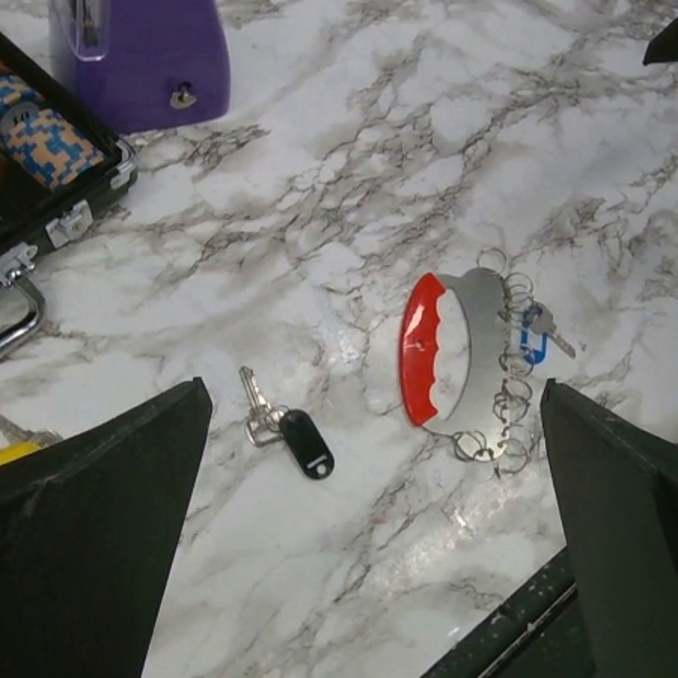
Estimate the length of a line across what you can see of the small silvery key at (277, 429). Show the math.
True size ~ 2.8 cm
Endpoints: (266, 445), (294, 409)
Size in the image = sqrt((294 - 266)**2 + (445 - 409)**2) = 46 px
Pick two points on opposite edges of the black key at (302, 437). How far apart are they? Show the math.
True size ~ 4.7 cm
Endpoints: (288, 412), (325, 476)
Size in the image = sqrt((325 - 288)**2 + (476 - 412)**2) = 74 px
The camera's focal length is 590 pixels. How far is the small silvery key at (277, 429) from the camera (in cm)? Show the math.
Depth = focal length * true size / size in the image = 590 * 2.8 / 46 = 35.9 cm
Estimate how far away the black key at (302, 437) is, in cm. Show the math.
Depth = focal length * true size / size in the image = 590 * 4.7 / 74 = 37.5 cm
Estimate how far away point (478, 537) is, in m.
0.397
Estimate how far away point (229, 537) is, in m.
0.347
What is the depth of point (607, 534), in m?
0.105
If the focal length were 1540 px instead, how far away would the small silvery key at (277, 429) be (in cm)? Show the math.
Depth = focal length * true size / size in the image = 1540 * 2.8 / 46 = 93.7 cm
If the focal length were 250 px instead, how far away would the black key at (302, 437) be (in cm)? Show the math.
Depth = focal length * true size / size in the image = 250 * 4.7 / 74 = 15.9 cm
